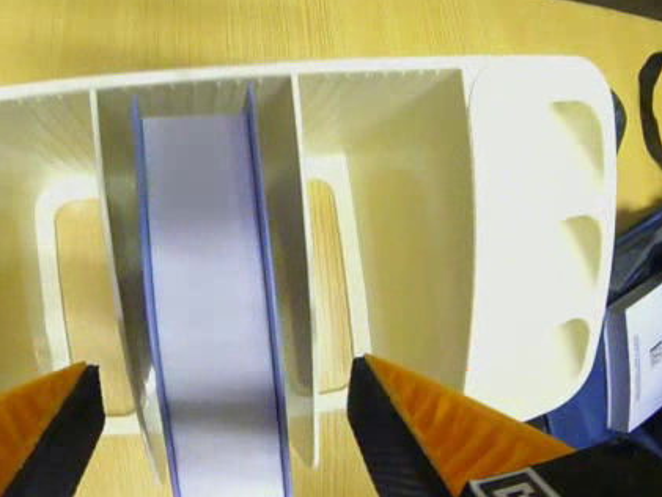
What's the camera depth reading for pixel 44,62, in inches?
12 inches
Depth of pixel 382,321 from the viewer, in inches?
14 inches
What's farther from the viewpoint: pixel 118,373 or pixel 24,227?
pixel 118,373
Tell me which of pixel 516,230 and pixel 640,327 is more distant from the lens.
pixel 640,327
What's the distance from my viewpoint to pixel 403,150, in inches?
11 inches
